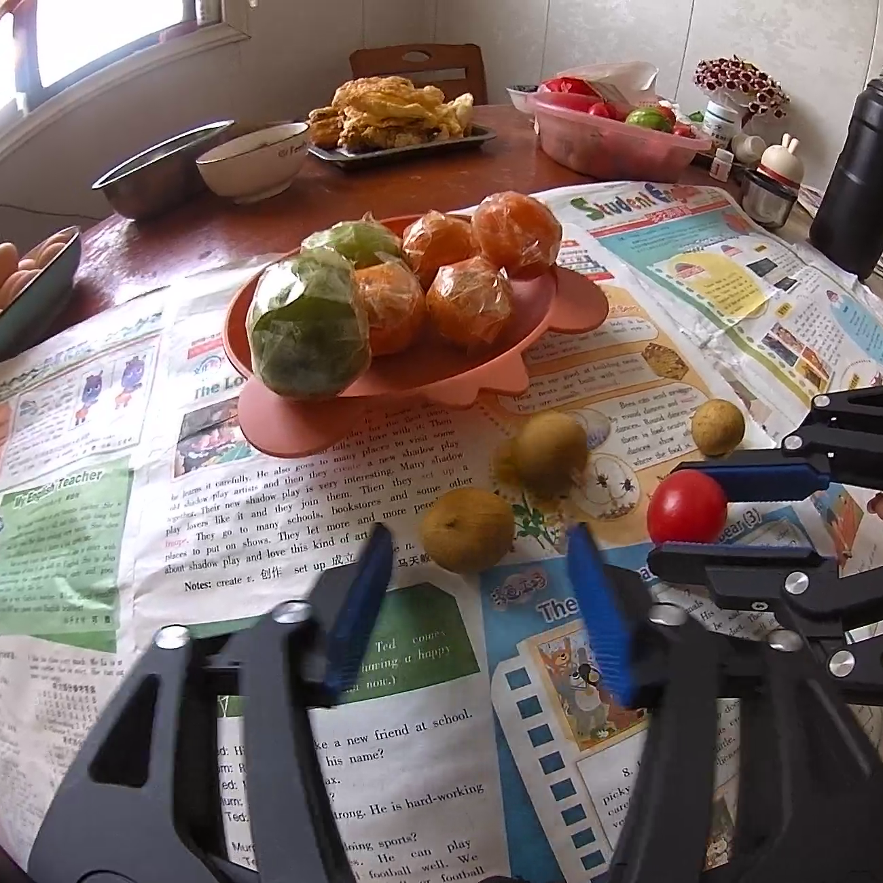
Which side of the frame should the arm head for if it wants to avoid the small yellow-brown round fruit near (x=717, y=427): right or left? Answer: left
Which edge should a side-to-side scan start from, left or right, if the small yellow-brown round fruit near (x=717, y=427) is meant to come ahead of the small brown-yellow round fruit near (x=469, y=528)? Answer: right
